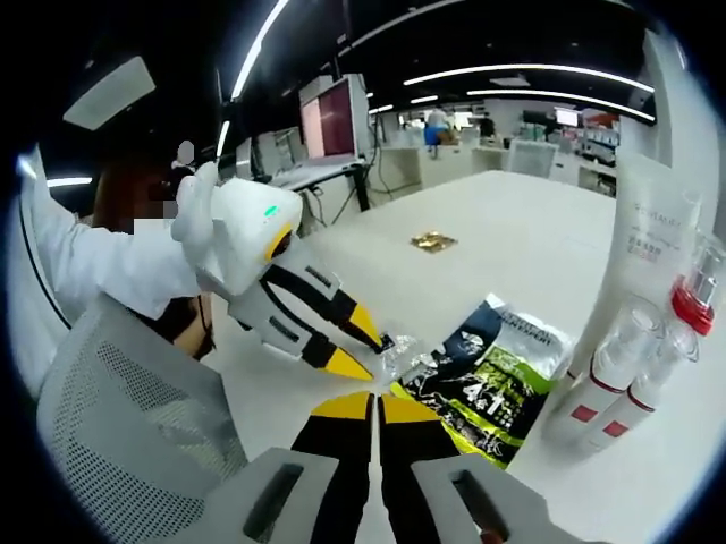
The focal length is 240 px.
Tell me the distance from the viewpoint to the point at x=224, y=338. [meters] 0.285 meters
What's the z-distance of the point at x=337, y=305 from the camera, in meters? 0.204 meters
From the camera, how far is the point at x=364, y=224, in meters? 0.533 meters
Out of the point at x=524, y=226 and the point at x=259, y=343, which is closer in? the point at x=259, y=343
Can you tell how far the point at x=244, y=447 is from the camera, in meters? 0.153 meters
